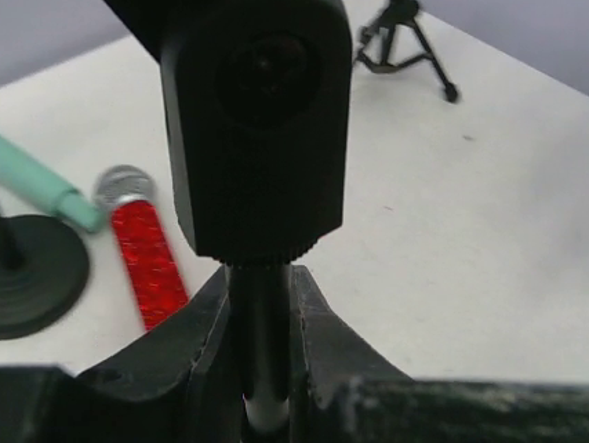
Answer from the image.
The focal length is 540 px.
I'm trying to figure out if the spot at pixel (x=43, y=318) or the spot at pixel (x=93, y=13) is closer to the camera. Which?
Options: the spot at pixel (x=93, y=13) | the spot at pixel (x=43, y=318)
the spot at pixel (x=43, y=318)
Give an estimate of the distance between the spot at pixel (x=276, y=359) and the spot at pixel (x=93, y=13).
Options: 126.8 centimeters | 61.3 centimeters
61.3 centimeters
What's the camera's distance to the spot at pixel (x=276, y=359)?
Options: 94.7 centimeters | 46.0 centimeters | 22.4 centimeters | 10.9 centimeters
10.9 centimeters
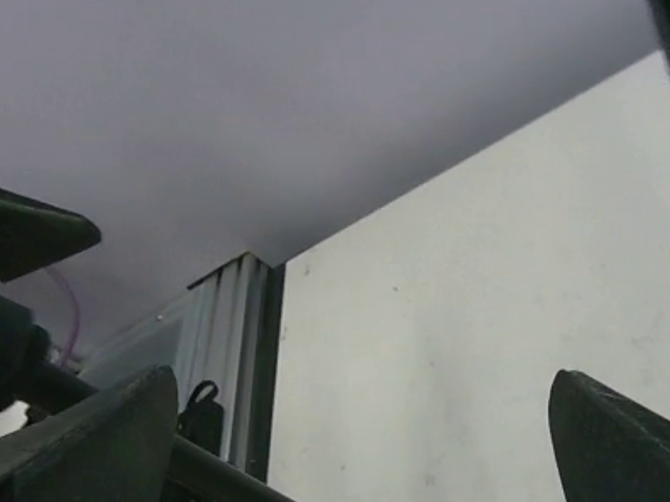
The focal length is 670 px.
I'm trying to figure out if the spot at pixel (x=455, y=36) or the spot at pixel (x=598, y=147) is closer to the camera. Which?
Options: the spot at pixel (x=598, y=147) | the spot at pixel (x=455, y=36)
the spot at pixel (x=598, y=147)
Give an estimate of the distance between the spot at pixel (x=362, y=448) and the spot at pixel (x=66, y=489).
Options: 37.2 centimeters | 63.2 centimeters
37.2 centimeters
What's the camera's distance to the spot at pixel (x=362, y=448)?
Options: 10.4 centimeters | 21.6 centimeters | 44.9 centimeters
44.9 centimeters
